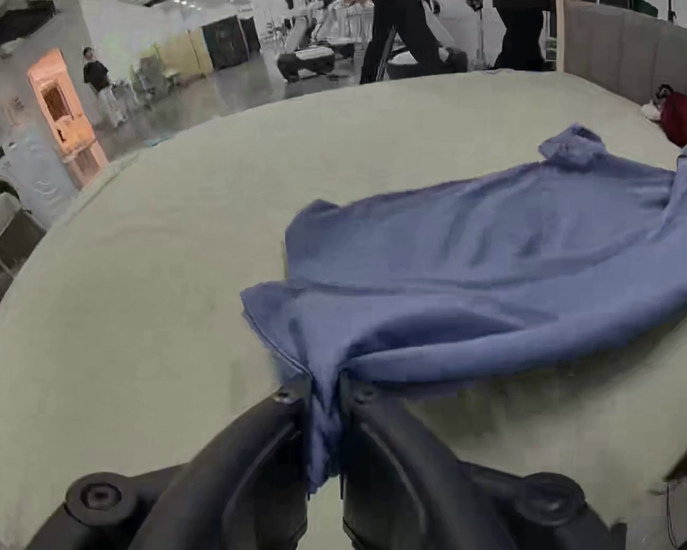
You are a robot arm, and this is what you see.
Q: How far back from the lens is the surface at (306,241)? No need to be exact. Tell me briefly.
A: Close to 328 millimeters.
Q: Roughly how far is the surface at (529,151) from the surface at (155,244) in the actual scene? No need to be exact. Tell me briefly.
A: Just about 662 millimeters.
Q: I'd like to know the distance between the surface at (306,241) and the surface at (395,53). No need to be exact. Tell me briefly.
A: Best guess: 2625 millimeters.
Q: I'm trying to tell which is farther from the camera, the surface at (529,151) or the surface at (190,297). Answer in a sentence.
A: I'd go with the surface at (529,151).
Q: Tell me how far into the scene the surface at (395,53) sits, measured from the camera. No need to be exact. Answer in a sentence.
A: I'd estimate 2110 millimeters.
